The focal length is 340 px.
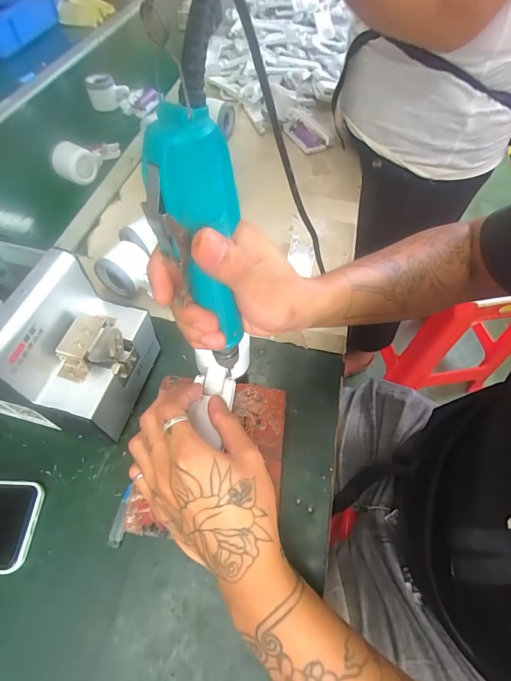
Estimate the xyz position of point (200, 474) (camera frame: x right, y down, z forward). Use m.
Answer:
(-0.038, 0.093, 0.231)

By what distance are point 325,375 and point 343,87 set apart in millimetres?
497

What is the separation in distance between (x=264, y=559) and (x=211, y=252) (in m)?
0.202

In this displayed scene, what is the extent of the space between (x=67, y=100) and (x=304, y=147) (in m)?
1.052

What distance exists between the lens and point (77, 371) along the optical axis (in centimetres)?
30.5

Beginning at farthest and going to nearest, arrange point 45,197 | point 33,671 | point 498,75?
point 45,197 > point 498,75 > point 33,671

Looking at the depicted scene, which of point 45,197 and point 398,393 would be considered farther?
point 45,197

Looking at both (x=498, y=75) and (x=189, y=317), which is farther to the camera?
(x=498, y=75)

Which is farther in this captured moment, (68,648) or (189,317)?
(68,648)

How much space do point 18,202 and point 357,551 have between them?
6.008 feet

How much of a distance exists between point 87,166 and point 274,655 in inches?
27.15

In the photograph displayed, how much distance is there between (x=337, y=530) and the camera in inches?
22.95

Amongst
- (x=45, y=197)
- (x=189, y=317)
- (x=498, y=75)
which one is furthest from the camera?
(x=45, y=197)

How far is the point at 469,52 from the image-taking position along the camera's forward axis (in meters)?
0.456

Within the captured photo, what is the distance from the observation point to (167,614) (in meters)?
0.279

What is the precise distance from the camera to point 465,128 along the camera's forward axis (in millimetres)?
519

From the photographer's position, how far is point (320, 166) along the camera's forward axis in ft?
2.060

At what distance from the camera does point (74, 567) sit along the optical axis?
0.294 metres

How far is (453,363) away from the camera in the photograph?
1327 mm

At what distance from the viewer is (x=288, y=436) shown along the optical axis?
362 millimetres

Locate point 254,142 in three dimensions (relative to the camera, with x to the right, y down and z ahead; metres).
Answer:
(-0.004, -0.407, 0.695)

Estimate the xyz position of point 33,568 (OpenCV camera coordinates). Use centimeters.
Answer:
(-19.8, 20.2, 29.2)

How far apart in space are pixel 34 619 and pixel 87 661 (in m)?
0.056
